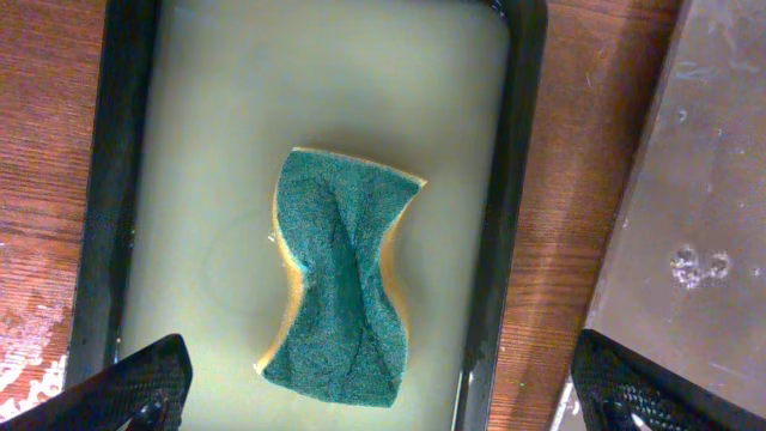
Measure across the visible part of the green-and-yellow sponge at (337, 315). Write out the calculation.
Physical size: about 11.3 cm
Edge pixels: (329, 401), (352, 158)
Apparent size = sqrt((352 - 329)^2 + (401 - 158)^2) = 244 px
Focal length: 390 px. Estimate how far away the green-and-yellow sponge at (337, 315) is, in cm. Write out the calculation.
Depth = focal length * physical size / apparent size = 390 * 11.3 / 244 = 18.1 cm
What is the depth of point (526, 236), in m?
0.220
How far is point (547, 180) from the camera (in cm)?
22.0
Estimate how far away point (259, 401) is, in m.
0.206
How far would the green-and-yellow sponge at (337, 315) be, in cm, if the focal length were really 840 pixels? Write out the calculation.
Depth = focal length * physical size / apparent size = 840 * 11.3 / 244 = 38.9 cm
